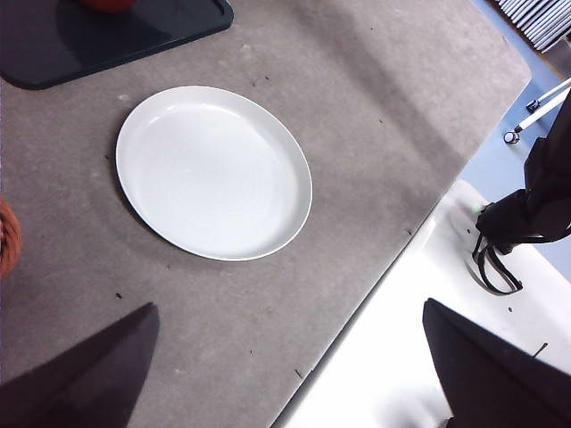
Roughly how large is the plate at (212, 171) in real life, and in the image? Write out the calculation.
Physical size: about 18.7 cm
Edge pixels: (122, 127), (305, 219)
Size in pixels = sqrt((305 - 122)^2 + (219 - 127)^2) = 205 px
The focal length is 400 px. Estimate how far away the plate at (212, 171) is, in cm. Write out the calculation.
Depth = focal length * physical size / size in pixels = 400 * 18.7 / 205 = 36.5 cm
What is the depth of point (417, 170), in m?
0.541
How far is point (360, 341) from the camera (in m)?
0.390
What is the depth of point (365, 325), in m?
0.401
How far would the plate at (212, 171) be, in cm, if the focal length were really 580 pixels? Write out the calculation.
Depth = focal length * physical size / size in pixels = 580 * 18.7 / 205 = 52.9 cm
